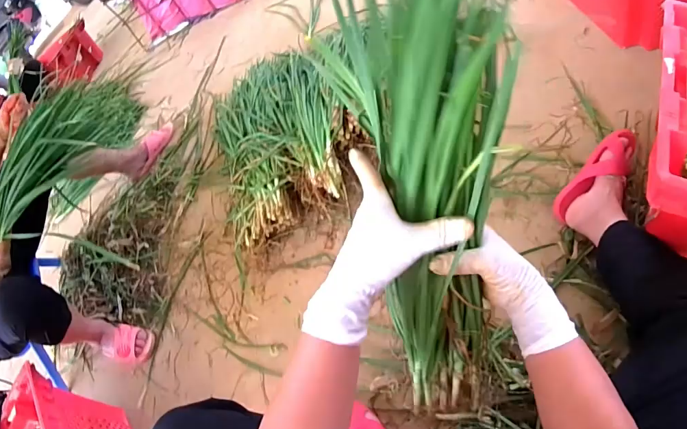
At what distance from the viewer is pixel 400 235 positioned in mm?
346

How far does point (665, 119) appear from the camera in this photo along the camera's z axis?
0.427 m

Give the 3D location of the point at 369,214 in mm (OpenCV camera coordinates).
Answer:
(23, 0, 366)

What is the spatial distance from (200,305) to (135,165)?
61.3cm

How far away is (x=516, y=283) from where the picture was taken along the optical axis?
1.244 feet

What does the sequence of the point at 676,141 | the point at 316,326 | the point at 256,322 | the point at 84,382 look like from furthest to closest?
the point at 84,382 → the point at 256,322 → the point at 676,141 → the point at 316,326

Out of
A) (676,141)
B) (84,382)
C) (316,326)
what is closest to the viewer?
(316,326)

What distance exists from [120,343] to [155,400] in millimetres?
179

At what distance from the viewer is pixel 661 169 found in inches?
15.98

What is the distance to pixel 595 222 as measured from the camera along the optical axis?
2.081 feet

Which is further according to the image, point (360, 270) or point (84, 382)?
point (84, 382)

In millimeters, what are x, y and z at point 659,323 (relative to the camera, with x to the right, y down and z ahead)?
(367, 126, 380)

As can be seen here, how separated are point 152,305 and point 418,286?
880mm

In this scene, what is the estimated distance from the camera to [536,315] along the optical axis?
370 millimetres

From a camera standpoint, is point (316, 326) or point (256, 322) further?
point (256, 322)

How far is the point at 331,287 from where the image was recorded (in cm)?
34.5

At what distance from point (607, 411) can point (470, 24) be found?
0.369 meters

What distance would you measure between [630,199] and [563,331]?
19.24 inches

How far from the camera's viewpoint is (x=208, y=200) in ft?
3.651

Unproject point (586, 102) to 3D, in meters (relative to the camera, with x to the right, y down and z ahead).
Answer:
(0.535, -0.264, 0.813)

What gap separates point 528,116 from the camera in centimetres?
87.1

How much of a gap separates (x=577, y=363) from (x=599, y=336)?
0.353 m
